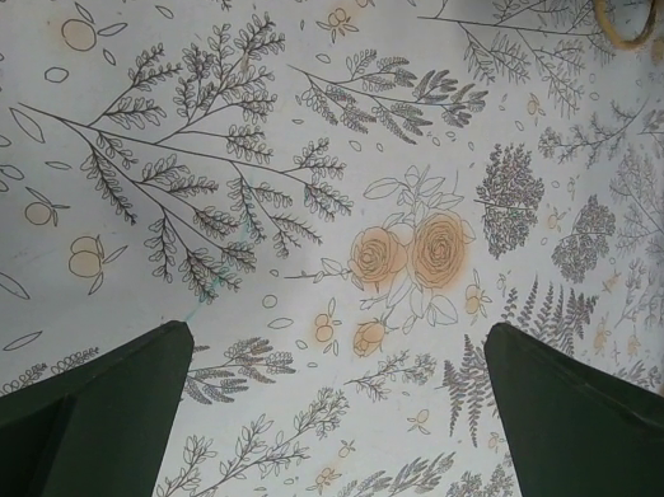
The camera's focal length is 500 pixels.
distance camera to the spot at (237, 223) (cm) ... 18.8
the spot at (143, 481) range from camera (cm) ... 11.5
the spot at (458, 328) distance from viewpoint (cm) ... 26.8
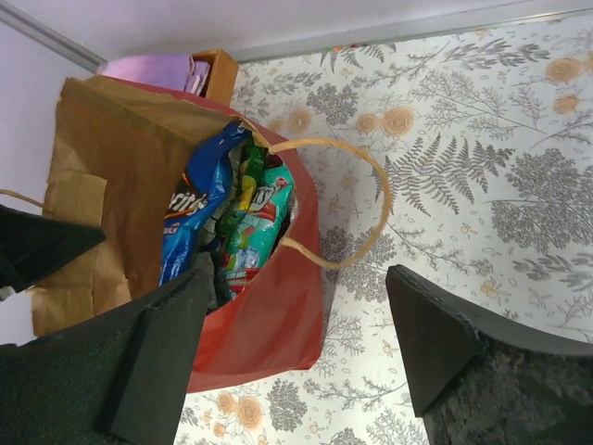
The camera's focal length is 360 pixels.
distance camera to the spot at (298, 310) (cm) ... 37.3
the spot at (486, 347) range from camera (cm) ... 7.0
the spot at (158, 142) distance from viewpoint (cm) ... 44.7
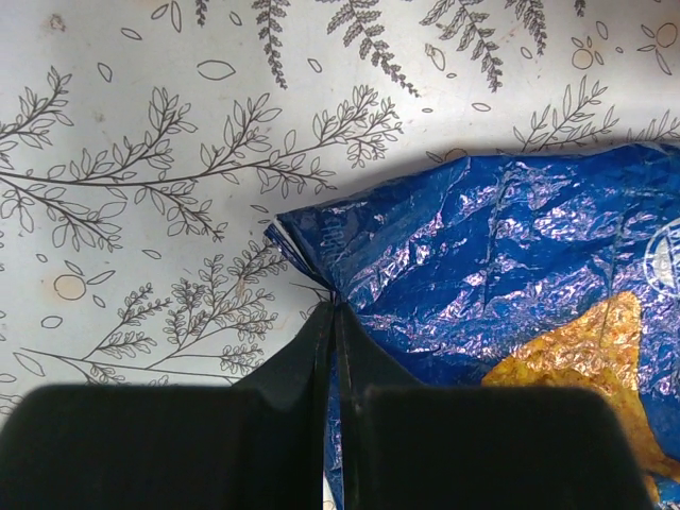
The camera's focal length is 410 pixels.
distance camera to the spot at (16, 216) (cm) ... 12.2
the spot at (385, 284) range from camera (cm) ... 14.1
the spot at (15, 333) distance from viewpoint (cm) ... 13.1
